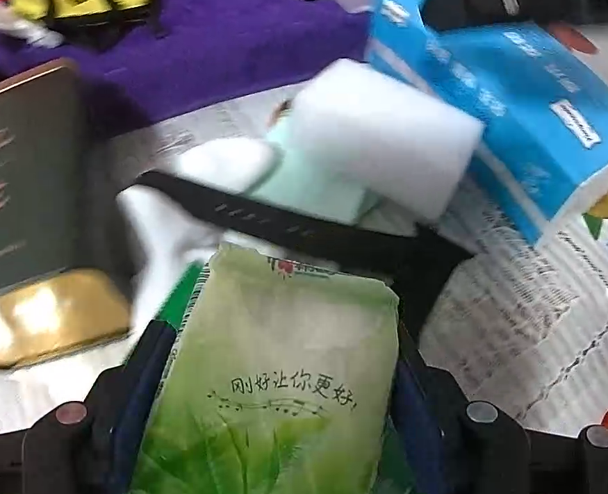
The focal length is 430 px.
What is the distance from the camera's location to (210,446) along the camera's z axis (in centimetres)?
7.8

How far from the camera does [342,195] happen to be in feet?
0.653

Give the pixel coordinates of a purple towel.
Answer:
(213,30)

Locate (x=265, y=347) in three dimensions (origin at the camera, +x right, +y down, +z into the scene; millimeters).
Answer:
(-8, 22, 90)

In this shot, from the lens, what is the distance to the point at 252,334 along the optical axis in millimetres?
91

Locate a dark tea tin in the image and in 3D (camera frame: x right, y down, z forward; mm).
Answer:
(12,211), at (-99, -11, 120)

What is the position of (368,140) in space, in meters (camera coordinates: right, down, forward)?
(0.027, -0.043, 0.169)

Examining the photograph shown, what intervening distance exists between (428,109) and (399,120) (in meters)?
0.020

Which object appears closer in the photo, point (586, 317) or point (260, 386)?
point (260, 386)

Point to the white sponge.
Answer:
[380, 149]

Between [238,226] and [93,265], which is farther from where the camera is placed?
[238,226]

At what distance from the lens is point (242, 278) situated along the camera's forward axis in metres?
0.099

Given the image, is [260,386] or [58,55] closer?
[260,386]

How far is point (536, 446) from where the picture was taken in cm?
7.1

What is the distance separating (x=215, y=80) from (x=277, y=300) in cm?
16.9

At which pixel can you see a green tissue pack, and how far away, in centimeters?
(276, 420), 8.2 centimeters

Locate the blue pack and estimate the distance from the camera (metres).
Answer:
(512, 100), 0.167 metres

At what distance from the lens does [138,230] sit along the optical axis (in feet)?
0.486

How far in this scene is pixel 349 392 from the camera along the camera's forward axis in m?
0.087

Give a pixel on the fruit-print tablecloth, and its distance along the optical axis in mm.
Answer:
(595,350), 164 mm

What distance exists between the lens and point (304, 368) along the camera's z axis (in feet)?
0.289

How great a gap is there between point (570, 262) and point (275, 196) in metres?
0.153

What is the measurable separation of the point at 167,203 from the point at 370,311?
0.318ft
